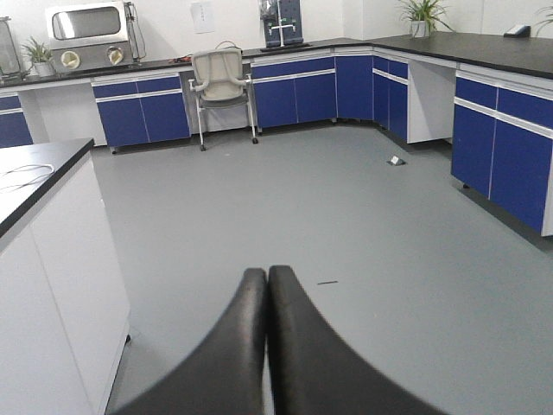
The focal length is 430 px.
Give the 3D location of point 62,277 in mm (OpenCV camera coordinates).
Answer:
(-531, 232, 1120)

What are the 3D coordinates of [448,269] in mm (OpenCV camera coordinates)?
(777, 346, 1827)

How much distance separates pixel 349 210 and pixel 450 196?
589mm

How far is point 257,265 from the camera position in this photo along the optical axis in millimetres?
2021

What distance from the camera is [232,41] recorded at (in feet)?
14.689

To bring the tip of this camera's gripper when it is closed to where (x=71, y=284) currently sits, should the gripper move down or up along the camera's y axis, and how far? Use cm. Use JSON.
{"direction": "down", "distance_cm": 23.2}

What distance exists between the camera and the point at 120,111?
3.936 meters

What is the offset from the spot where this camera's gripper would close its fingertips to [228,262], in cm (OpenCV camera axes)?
(-18.4, 33.2, 195.3)

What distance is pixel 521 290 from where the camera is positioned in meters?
1.644

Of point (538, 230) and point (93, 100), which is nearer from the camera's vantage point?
point (538, 230)

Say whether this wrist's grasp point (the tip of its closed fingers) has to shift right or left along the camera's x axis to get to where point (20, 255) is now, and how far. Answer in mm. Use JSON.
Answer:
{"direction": "left", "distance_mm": 533}

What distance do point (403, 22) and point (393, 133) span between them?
1056 mm

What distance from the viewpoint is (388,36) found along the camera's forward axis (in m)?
3.966

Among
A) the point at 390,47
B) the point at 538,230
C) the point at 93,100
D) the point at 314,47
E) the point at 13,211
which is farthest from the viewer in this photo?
the point at 93,100

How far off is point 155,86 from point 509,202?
301.8cm

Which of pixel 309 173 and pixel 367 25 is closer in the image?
pixel 309 173

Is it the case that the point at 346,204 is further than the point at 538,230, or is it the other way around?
the point at 346,204

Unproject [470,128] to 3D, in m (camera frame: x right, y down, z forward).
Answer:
(1.080, -0.317, 2.262)

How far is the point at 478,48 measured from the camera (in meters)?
2.457

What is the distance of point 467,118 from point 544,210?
2.185 ft

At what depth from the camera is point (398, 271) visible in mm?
1856

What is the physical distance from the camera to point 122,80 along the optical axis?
12.605ft

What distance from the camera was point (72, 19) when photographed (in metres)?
3.875

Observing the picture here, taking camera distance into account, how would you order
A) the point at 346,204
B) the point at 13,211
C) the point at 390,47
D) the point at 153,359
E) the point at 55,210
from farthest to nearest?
1. the point at 390,47
2. the point at 346,204
3. the point at 153,359
4. the point at 55,210
5. the point at 13,211

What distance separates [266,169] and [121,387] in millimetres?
2058

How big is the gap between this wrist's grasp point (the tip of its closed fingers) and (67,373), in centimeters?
117.4

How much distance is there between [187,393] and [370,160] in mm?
3222
